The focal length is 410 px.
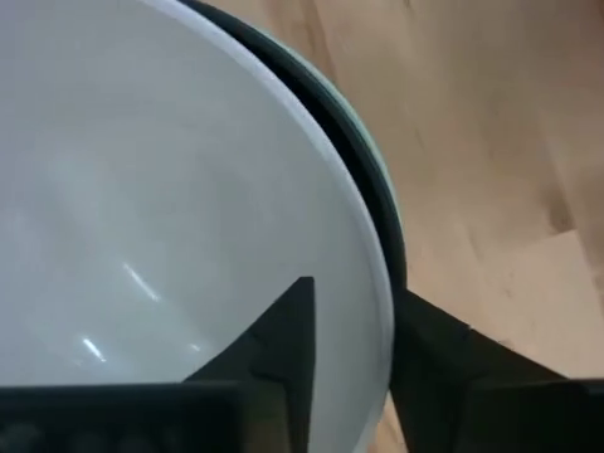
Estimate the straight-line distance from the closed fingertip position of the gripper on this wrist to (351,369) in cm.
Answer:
2.0

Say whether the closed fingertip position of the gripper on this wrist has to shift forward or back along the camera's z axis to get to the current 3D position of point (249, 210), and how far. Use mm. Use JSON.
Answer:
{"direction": "forward", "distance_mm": 22}

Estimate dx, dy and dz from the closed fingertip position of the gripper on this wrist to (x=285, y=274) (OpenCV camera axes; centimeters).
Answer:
(-2.0, -0.3, 2.1)

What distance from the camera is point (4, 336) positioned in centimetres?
14.0

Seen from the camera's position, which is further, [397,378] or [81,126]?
[81,126]

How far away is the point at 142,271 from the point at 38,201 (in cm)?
4.0

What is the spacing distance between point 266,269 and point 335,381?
4.1cm

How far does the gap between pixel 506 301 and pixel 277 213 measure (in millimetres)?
132

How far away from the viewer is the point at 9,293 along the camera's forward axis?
0.14 metres

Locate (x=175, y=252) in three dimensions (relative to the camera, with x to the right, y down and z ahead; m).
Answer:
(-0.044, 0.009, 0.143)

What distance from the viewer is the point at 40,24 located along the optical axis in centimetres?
10.9

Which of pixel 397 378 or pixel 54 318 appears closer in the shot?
pixel 397 378

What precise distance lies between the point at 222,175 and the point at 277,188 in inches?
0.79

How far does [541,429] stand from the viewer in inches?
1.72

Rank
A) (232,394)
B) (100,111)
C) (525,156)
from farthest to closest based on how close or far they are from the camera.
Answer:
(525,156) > (100,111) > (232,394)

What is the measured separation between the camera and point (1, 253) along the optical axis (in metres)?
0.14

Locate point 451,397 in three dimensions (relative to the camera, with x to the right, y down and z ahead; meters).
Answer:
(0.024, 0.027, 0.064)

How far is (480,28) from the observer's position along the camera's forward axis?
0.535 feet

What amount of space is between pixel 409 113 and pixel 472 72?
30 mm

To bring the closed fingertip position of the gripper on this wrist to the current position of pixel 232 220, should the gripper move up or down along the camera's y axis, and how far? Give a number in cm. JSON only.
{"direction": "up", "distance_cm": 2.0}

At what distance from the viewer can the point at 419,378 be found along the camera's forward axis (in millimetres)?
76

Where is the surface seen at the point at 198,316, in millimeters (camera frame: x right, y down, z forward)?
(-37, 32, 147)

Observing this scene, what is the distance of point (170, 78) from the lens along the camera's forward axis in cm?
11.5

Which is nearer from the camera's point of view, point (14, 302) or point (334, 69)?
point (14, 302)

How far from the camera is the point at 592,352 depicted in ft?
0.63

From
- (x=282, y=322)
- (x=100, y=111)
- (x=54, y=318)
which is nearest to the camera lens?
(x=282, y=322)

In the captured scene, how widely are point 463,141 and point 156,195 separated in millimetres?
128
